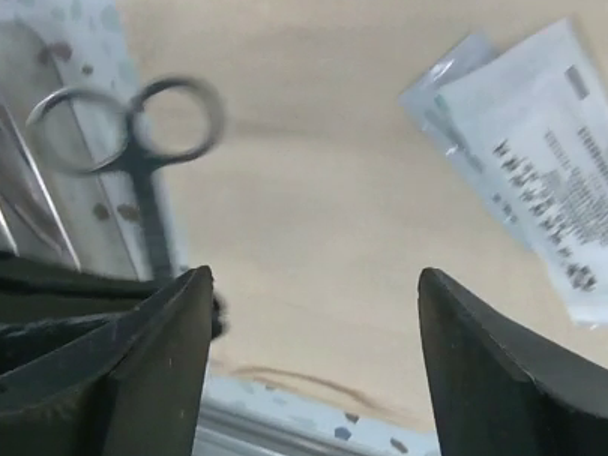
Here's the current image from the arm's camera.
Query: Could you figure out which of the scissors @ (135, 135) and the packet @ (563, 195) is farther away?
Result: The scissors is deeper.
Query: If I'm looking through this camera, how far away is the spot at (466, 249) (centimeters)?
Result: Looks like 28.7 centimeters.
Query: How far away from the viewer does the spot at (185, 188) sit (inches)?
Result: Looks like 14.3 inches.
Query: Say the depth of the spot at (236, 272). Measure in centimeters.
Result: Its depth is about 37.9 centimeters.
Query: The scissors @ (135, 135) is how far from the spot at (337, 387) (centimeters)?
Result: roughly 20.5 centimeters
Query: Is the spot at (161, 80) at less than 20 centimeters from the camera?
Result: nope
